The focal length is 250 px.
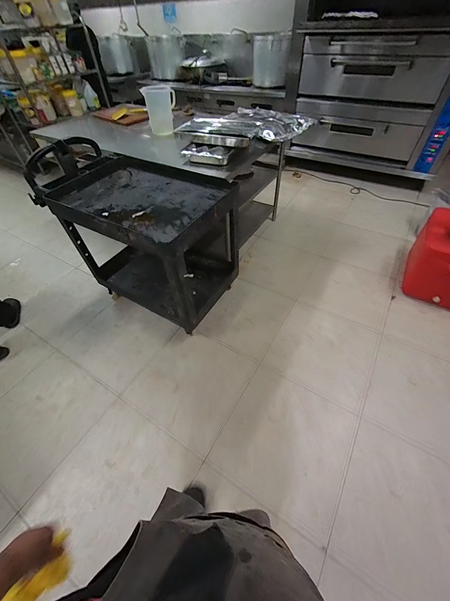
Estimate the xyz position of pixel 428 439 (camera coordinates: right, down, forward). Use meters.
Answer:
(1.025, 0.699, 1.258)

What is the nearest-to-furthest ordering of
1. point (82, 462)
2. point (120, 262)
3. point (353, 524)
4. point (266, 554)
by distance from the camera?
point (266, 554)
point (353, 524)
point (82, 462)
point (120, 262)

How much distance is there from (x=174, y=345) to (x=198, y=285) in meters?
0.43

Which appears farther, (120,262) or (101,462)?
(120,262)

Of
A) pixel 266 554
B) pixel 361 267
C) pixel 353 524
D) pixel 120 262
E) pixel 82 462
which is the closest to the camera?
pixel 266 554

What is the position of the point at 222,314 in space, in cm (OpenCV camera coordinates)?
(-1.6, 9.9, 175.6)

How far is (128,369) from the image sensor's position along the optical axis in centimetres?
155.0

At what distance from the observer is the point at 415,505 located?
111.3 centimetres

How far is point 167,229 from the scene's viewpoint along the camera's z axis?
1.22m

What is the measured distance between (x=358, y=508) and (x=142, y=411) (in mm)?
1107

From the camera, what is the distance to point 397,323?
5.517 ft

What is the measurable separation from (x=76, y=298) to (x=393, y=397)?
2216 millimetres

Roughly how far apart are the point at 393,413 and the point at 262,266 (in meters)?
1.27

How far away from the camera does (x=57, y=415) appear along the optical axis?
1354 millimetres

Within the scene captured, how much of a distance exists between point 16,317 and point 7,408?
0.67m

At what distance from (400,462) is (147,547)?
1413 mm

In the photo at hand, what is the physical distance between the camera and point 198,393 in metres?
1.40

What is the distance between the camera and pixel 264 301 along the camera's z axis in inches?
74.20

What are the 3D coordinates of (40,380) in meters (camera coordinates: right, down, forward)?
(-1.085, 0.469, 1.474)

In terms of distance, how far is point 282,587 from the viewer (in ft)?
0.87

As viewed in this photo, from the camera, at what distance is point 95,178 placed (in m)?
1.56

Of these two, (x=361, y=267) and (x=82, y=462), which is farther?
(x=361, y=267)

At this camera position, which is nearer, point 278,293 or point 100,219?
point 100,219
